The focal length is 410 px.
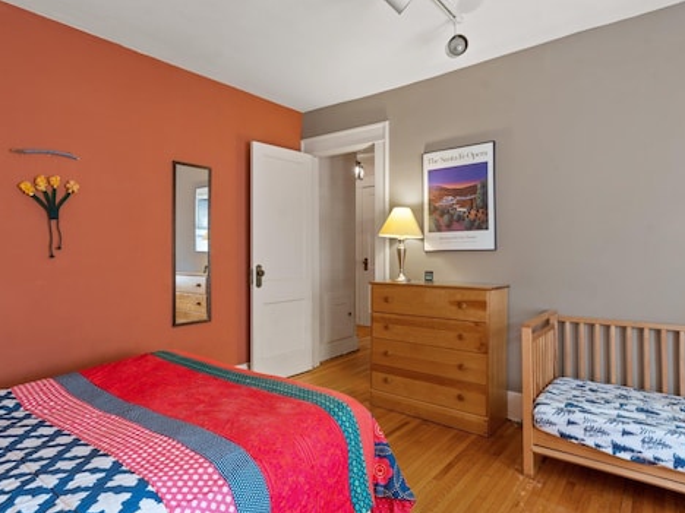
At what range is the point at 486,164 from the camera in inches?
121

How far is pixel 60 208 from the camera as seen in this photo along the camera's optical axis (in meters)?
2.42

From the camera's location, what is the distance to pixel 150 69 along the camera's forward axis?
2.89 metres

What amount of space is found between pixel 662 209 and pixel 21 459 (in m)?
3.22

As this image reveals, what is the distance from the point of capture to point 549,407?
2.22m

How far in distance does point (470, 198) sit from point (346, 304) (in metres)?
2.11

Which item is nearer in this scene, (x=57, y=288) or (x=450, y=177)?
(x=57, y=288)

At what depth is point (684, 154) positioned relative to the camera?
245 centimetres

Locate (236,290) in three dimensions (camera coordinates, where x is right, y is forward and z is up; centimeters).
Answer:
(-93, 352, -29)

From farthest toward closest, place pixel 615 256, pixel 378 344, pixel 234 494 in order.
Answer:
pixel 378 344 → pixel 615 256 → pixel 234 494

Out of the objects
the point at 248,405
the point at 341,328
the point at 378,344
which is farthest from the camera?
the point at 341,328

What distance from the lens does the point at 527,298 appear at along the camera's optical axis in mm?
2937

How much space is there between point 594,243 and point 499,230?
0.58 metres

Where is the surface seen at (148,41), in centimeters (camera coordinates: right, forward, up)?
(-133, 270, 147)

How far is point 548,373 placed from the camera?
105 inches

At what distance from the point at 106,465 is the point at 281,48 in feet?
8.88

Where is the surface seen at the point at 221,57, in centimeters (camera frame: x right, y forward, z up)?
(-90, 296, 147)

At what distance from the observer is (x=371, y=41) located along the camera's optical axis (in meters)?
2.80

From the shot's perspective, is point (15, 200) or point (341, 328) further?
point (341, 328)

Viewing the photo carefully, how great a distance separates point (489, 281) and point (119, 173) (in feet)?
8.97

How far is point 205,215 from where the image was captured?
10.8ft

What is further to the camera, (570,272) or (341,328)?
(341,328)

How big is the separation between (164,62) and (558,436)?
11.4ft
